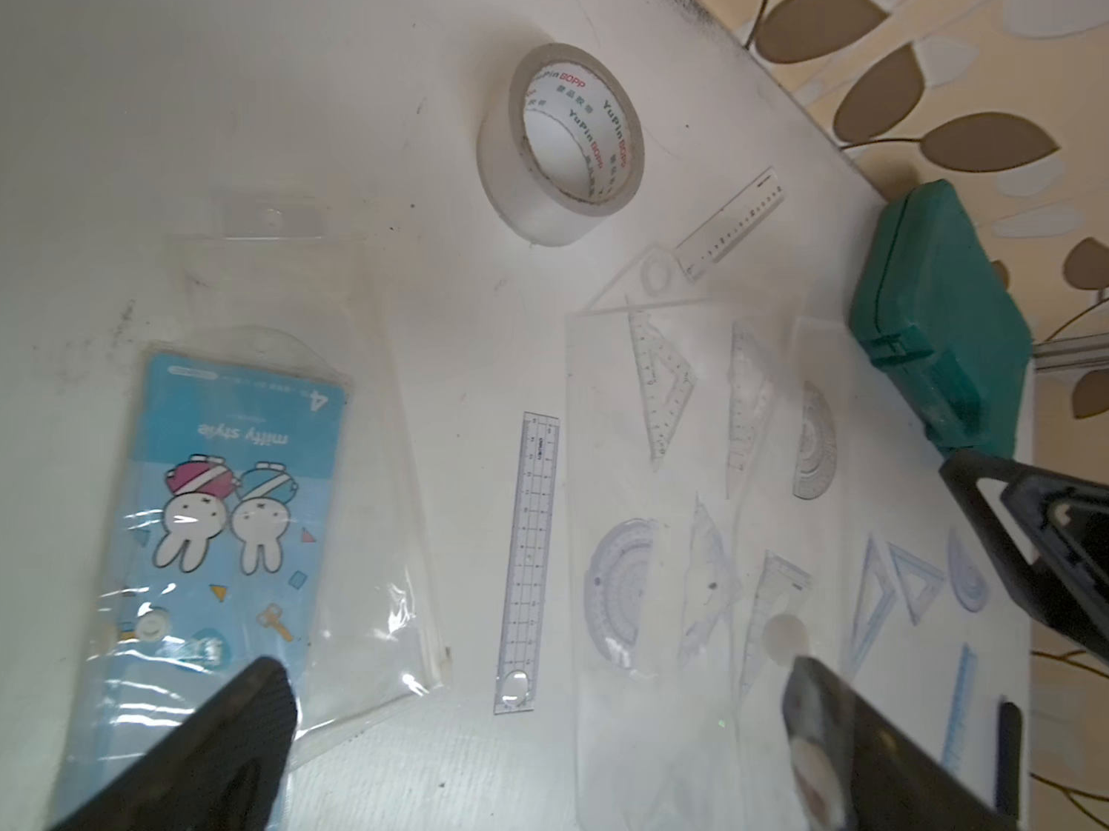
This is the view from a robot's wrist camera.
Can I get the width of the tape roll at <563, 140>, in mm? About 105 millimetres.
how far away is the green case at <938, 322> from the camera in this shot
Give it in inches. About 18.3 inches.
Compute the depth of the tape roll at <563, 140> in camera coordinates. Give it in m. About 0.341 metres.
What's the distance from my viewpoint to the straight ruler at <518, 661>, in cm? About 28.8 centimetres.
